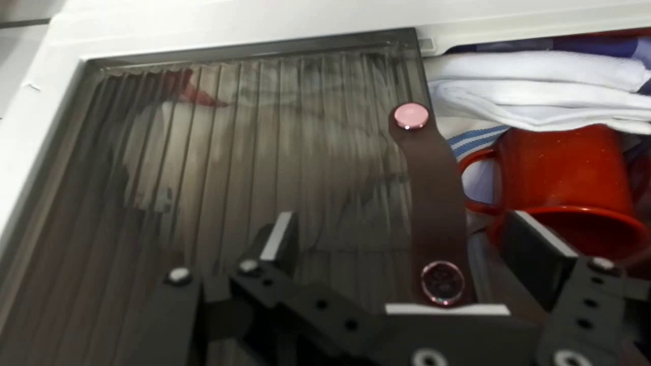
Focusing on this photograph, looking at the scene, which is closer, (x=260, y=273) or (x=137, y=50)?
(x=260, y=273)

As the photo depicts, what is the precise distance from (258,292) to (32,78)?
210mm

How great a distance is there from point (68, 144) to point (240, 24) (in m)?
0.119

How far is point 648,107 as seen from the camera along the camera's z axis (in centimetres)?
21.3

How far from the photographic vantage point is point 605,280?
0.346 feet

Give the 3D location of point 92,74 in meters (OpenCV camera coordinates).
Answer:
(-0.143, -0.067, 0.229)

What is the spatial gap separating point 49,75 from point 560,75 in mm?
300

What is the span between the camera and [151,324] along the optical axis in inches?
3.57

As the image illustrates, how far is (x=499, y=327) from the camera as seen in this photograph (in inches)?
3.60

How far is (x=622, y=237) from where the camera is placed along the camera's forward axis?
23.7cm

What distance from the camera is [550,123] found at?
221mm

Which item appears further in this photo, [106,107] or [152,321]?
[106,107]

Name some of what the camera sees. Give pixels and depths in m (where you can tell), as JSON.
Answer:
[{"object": "red mug", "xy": [564, 172], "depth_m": 0.233}, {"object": "brown strap handle", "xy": [437, 203]}, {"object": "door", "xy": [254, 153]}]

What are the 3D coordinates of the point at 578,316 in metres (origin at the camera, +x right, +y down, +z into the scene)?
(0.059, 0.031, 0.086)

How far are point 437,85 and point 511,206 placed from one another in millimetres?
99

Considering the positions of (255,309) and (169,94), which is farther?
(169,94)

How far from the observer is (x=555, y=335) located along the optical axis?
78mm

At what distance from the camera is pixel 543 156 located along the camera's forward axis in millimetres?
242
